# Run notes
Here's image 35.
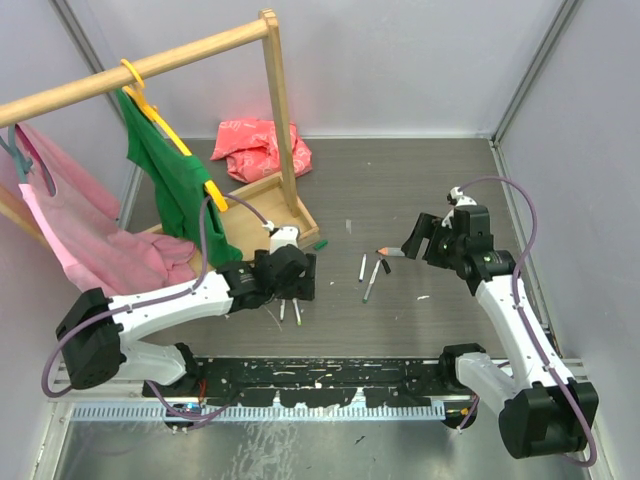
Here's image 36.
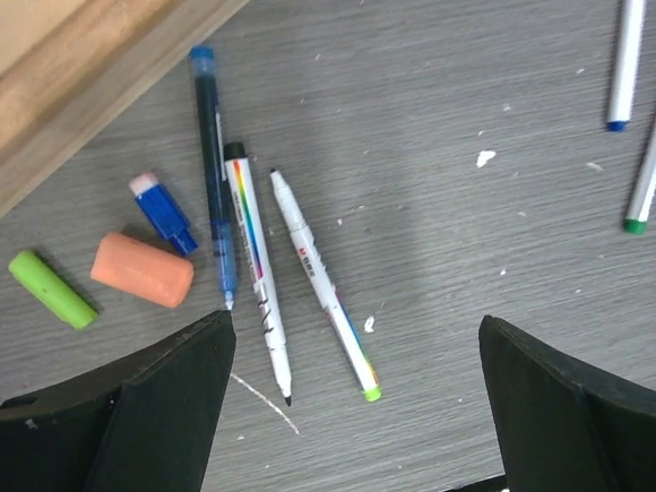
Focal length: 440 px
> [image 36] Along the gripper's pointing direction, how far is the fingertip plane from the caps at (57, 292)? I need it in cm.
3.8 cm.
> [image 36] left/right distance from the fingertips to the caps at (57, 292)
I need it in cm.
Left: 13.7 cm.
